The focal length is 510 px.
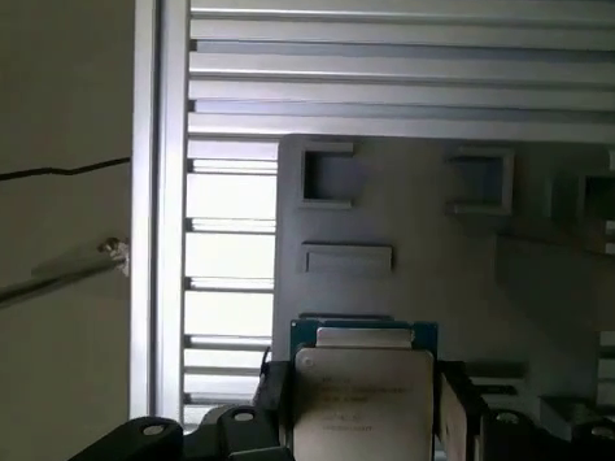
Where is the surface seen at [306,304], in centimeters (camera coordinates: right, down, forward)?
(0.0, 4.9, 33.8)

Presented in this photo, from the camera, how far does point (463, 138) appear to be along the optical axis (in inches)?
13.15

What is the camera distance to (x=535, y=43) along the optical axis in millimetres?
330

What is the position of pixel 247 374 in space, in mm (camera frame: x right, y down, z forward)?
(-41, 98, 351)

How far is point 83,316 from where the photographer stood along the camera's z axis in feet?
3.970

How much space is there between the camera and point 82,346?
1.216 meters

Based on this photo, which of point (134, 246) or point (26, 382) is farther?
point (26, 382)

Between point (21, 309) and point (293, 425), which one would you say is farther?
point (21, 309)

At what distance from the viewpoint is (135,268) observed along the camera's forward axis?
0.349 meters

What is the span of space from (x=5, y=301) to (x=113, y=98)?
75.6 centimetres

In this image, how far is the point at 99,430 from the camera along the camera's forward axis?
4.044 feet

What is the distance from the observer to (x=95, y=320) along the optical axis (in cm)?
120.9

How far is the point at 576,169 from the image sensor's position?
33.0cm

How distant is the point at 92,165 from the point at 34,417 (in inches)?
24.41

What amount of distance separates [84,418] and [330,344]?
4.162ft

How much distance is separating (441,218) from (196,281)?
169mm

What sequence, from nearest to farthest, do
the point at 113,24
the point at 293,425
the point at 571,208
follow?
the point at 293,425, the point at 571,208, the point at 113,24

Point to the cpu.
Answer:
(363, 408)
